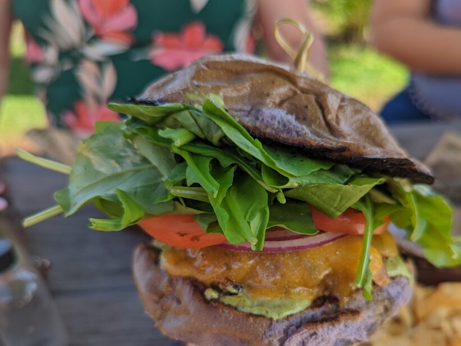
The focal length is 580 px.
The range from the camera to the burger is 20.3 centimeters.
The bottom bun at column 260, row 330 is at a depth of 21.5 centimeters.
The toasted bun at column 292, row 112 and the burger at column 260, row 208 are 3.6 centimeters apart.
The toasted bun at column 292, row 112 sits 20.6 centimeters from the camera.
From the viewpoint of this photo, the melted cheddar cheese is 22.4 centimeters away.
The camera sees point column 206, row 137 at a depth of 20.0 centimeters.
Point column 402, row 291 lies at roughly 24.1 centimeters from the camera.
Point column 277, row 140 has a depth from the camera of 19.7 centimeters.
